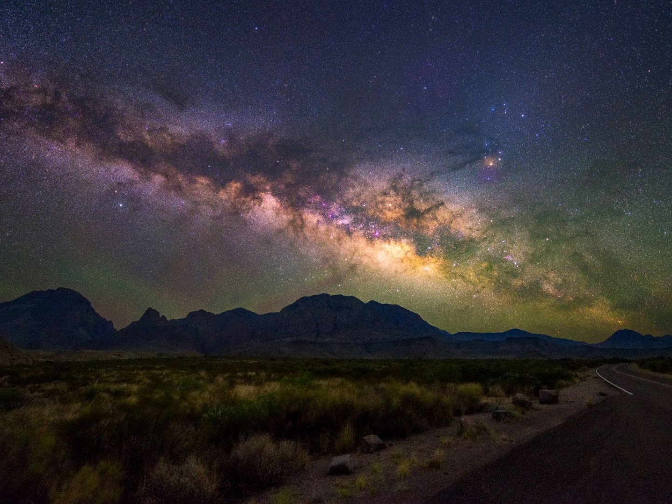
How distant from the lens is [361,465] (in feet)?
23.2

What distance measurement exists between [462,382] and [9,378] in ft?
107

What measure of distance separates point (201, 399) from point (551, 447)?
37.6 ft

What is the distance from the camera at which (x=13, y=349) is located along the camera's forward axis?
187 ft

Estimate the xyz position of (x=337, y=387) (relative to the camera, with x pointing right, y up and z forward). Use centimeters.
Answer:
(0, -663, 1492)

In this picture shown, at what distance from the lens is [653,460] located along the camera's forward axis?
6.14 meters

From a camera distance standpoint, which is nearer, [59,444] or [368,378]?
[59,444]

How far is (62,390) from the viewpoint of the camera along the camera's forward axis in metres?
17.4

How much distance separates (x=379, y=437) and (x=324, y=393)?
2942 millimetres

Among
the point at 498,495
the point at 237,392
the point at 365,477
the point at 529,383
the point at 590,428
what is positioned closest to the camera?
the point at 498,495

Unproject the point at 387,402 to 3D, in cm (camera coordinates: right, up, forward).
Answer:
(179, -544, 1114)

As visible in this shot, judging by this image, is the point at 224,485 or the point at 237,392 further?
the point at 237,392

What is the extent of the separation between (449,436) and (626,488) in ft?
14.5

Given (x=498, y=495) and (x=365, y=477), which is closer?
(x=498, y=495)

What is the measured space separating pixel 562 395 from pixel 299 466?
1732 centimetres

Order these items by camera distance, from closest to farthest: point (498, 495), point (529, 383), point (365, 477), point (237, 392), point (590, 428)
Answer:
1. point (498, 495)
2. point (365, 477)
3. point (590, 428)
4. point (237, 392)
5. point (529, 383)

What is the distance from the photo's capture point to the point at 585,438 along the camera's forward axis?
782cm

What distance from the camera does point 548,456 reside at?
6580mm

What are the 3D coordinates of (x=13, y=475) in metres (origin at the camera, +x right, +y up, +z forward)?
(-4.58, -3.20, 4.16)

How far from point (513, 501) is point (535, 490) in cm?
63

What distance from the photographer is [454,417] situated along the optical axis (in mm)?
12170

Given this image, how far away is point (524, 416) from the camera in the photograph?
11.5 metres

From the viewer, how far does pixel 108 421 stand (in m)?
6.49
